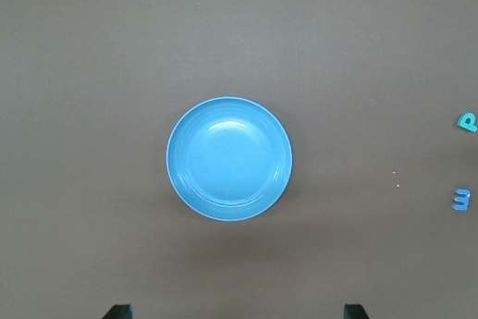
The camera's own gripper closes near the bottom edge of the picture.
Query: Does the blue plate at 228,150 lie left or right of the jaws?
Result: left
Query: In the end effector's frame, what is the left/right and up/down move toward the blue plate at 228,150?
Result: left: 4.4 cm, then up: 6.9 cm
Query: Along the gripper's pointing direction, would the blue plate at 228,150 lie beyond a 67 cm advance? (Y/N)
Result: N
